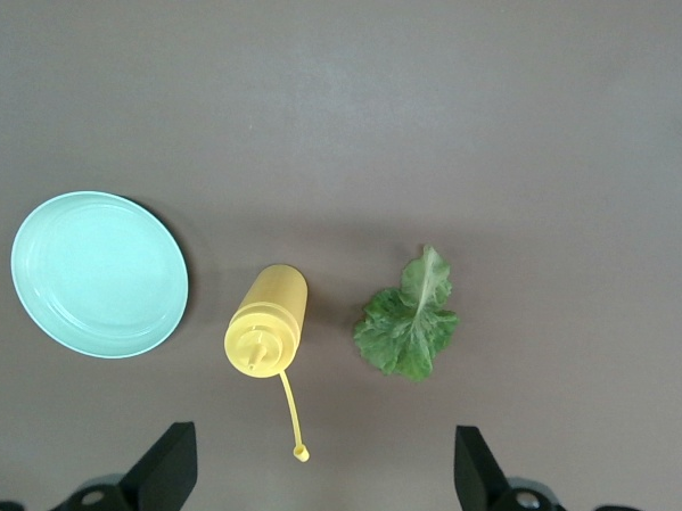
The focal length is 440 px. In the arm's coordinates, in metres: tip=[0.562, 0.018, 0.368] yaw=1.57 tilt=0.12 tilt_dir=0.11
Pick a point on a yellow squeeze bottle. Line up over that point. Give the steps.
Yellow squeeze bottle: pixel (266, 324)
Spot straight below the gripper: (342, 251)
Error right in the image ≈ -0.062 m
Error up in the image ≈ -0.032 m
Image right, in the arm's axes = (cos(yaw), sin(yaw)) = (cos(1.57), sin(1.57)) = (0.001, 1.000)
Image up, in the arm's axes = (-sin(yaw), cos(yaw)) = (-1.000, 0.001)
Move = error right · image right + error up · image up = -0.062 · (0.001, 1.000) + (-0.032) · (-1.000, 0.001) = (0.032, -0.062) m
Target = tip + move = (0.562, 0.018) + (0.032, -0.062) = (0.594, -0.044) m
Distance to move = √(0.032² + (-0.062)²) = 0.070 m
Lined up before the move (within 0.02 m)? 0.070 ≥ 0.02, so no
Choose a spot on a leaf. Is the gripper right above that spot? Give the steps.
Leaf: pixel (405, 327)
Spot straight below the gripper: (342, 251)
Error right in the image ≈ 0.075 m
Error up in the image ≈ -0.091 m
Image right, in the arm's axes = (cos(yaw), sin(yaw)) = (cos(1.57), sin(1.57)) = (0.001, 1.000)
Image up, in the arm's axes = (-sin(yaw), cos(yaw)) = (-1.000, 0.001)
Move = error right · image right + error up · image up = 0.075 · (0.001, 1.000) + (-0.091) · (-1.000, 0.001) = (0.091, 0.075) m
Target = tip + move = (0.562, 0.018) + (0.091, 0.075) = (0.653, 0.093) m
Distance to move = √(0.091² + 0.075²) = 0.118 m
Lined up (within 0.02 m)? 0.118 ≥ 0.02, so no
